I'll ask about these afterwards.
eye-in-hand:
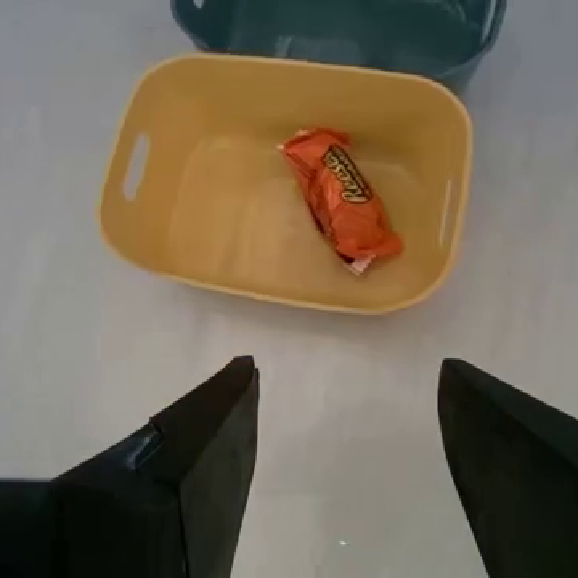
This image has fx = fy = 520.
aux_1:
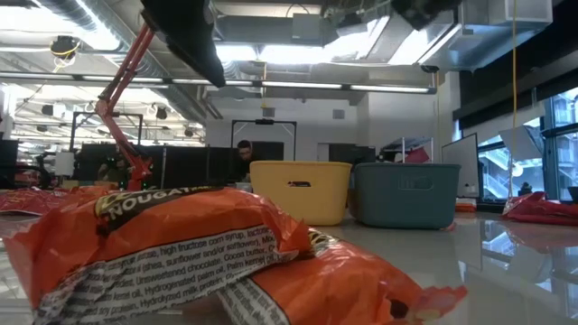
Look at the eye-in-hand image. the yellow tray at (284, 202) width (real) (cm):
16
